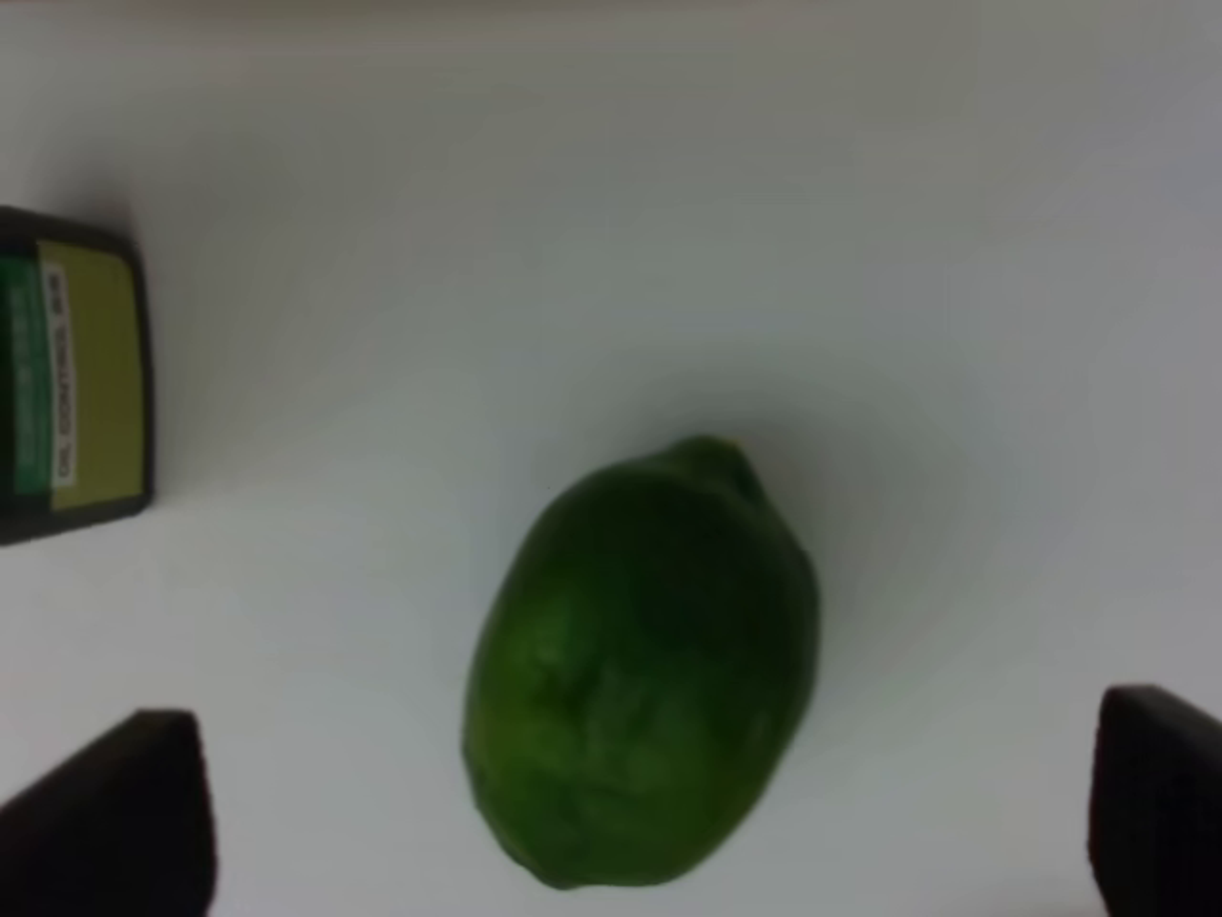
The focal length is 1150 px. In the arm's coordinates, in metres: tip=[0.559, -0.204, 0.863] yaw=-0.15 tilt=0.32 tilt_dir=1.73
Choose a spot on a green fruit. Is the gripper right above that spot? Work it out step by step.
Green fruit: at (642, 663)
Where the gripper would land: (679, 598)
Error right in the picture ~ -0.006 m
Error up in the picture ~ -0.011 m
Picture right, in the arm's axes = (cos(yaw), sin(yaw)) = (cos(-0.15), sin(-0.15)) = (0.989, -0.149)
Picture up, in the arm's axes = (-sin(yaw), cos(yaw)) = (0.149, 0.989)
Move = error right * picture right + error up * picture up = -0.006 * (0.989, -0.149) + (-0.011) * (0.149, 0.989) = (-0.008, -0.010) m
New position = tip + move = (0.559, -0.204) + (-0.008, -0.010) = (0.551, -0.214) m
Length of the move = sqrt((-0.008)**2 + (-0.010)**2) = 0.013 m
Lined up (within 0.02 m)? 0.013 < 0.02, so yes
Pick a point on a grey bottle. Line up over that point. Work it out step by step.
Grey bottle: at (65, 377)
Where the gripper would land: (679, 598)
Error right in the picture ~ -0.123 m
Error up in the picture ~ 0.038 m
Picture right, in the arm's axes = (cos(yaw), sin(yaw)) = (cos(-0.15), sin(-0.15)) = (0.989, -0.149)
Picture up, in the arm's axes = (-sin(yaw), cos(yaw)) = (0.149, 0.989)
Move = error right * picture right + error up * picture up = -0.123 * (0.989, -0.149) + 0.038 * (0.149, 0.989) = (-0.116, 0.056) m
New position = tip + move = (0.559, -0.204) + (-0.116, 0.056) = (0.443, -0.148) m
Length of the move = sqrt((-0.116)**2 + 0.056**2) = 0.129 m
Lined up already (within 0.02 m)? 0.129 >= 0.02, so no
